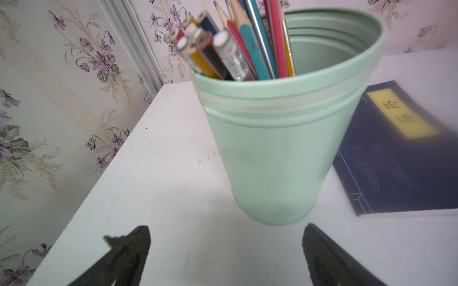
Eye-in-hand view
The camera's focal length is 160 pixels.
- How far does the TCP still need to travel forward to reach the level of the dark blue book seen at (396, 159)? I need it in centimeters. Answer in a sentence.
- The approach-axis offset between the TCP and the dark blue book seen at (396, 159) is 8.6 cm.
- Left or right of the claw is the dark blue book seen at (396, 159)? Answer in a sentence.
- The side of the gripper that the dark blue book seen at (396, 159) is on is the right.
